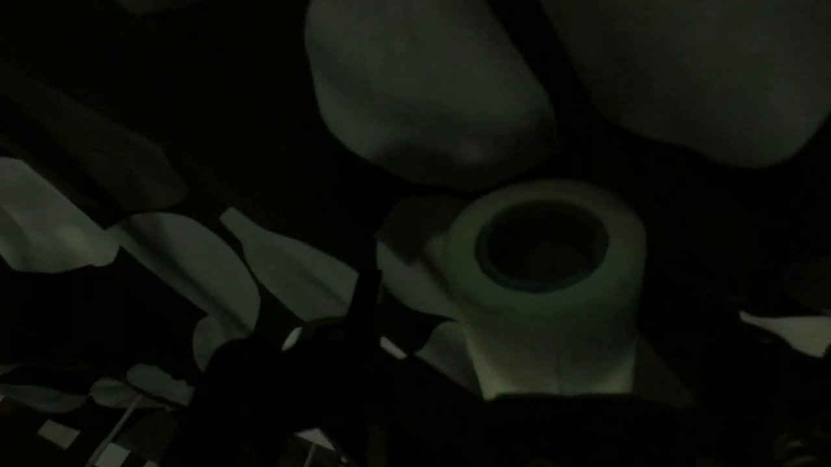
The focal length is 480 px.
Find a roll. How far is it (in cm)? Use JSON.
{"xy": [537, 255], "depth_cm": 14.6}
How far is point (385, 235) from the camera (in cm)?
18.4
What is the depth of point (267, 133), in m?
0.164
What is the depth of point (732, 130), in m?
0.109
